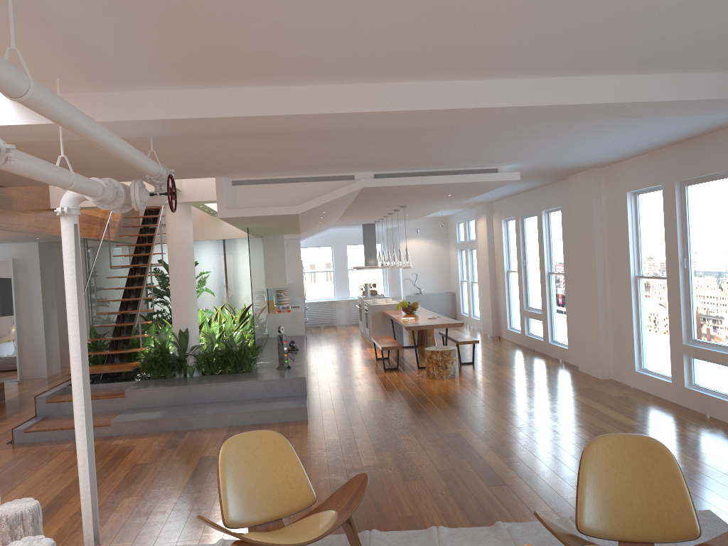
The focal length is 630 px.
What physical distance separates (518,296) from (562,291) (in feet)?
6.69

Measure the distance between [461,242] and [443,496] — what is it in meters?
11.2

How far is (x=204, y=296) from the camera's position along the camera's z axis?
12276 mm

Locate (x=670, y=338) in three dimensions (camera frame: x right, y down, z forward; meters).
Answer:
(3.27, 0.69, 6.73)

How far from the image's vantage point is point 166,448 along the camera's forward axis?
242 inches

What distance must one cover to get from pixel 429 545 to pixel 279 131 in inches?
118

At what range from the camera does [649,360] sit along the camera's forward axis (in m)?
7.32

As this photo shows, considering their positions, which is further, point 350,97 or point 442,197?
point 442,197

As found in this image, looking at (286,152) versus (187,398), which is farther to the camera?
(187,398)

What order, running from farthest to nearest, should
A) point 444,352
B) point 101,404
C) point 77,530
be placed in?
point 444,352
point 101,404
point 77,530

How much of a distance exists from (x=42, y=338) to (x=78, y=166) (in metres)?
6.38

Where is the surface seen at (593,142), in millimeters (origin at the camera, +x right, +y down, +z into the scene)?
(2192, -1243, 6009)

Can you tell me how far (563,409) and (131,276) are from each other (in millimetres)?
6476

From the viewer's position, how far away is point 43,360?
10.9 metres

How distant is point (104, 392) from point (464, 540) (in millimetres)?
5325

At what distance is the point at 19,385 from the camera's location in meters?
10.3

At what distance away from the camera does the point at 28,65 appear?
3167 millimetres

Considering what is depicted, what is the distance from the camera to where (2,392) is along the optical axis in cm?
895

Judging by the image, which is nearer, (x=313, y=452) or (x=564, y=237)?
(x=313, y=452)

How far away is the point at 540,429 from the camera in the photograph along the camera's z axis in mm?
6021

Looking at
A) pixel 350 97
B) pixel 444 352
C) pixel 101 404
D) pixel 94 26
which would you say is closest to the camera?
pixel 94 26

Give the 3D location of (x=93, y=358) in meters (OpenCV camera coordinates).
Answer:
(-3.78, 1.20, 8.81)

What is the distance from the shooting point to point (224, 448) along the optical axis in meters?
3.61
